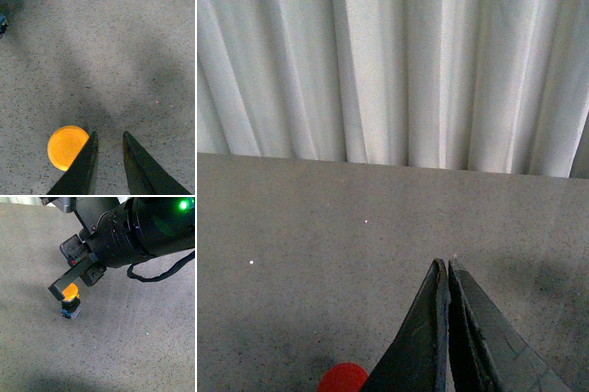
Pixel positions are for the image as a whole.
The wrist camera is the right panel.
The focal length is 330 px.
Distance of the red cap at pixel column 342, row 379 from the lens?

239 mm

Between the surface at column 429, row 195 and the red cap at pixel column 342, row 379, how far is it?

409 mm

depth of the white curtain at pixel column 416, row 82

607 mm

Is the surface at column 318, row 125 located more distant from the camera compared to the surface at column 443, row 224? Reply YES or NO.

YES

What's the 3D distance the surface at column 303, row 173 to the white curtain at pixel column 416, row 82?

301 mm

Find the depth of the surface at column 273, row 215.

564 mm

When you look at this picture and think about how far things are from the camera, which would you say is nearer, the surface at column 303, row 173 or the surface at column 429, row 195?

the surface at column 429, row 195

